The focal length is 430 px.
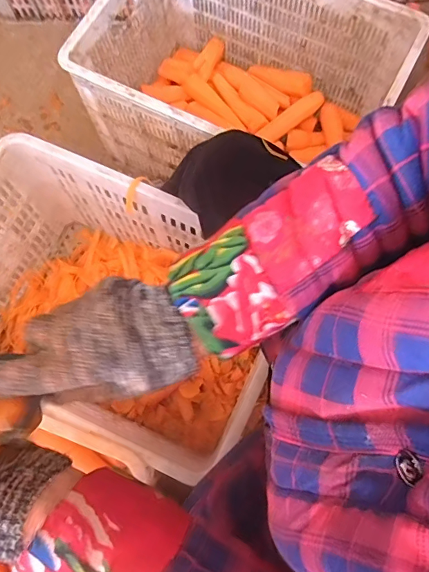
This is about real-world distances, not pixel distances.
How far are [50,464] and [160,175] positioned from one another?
2.484 feet

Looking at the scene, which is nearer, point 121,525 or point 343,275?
point 121,525

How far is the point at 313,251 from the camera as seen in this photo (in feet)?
0.923

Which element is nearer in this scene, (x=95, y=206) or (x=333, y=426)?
(x=333, y=426)

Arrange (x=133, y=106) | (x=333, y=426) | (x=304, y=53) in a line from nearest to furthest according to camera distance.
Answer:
(x=333, y=426)
(x=133, y=106)
(x=304, y=53)

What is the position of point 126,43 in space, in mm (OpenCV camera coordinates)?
(-171, -469, 889)

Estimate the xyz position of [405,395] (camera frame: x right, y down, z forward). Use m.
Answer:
(0.091, 0.053, 0.200)

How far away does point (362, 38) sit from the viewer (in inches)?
32.25

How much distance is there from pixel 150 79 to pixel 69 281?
48.9cm

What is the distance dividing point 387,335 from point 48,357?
19.6cm

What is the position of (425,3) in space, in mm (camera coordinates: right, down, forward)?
(512, -678, 1099)

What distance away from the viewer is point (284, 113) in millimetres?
941

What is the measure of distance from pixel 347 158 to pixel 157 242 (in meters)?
0.567

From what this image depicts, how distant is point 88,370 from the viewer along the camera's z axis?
262mm

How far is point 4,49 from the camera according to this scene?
3.627ft

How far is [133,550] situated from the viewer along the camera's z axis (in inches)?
9.19

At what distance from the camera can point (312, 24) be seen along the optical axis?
0.849 meters

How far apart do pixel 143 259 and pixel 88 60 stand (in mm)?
357

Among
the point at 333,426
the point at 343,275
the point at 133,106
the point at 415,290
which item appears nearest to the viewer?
the point at 415,290

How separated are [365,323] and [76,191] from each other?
677 mm

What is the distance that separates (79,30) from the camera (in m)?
0.763

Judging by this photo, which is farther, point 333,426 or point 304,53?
point 304,53

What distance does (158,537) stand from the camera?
245mm
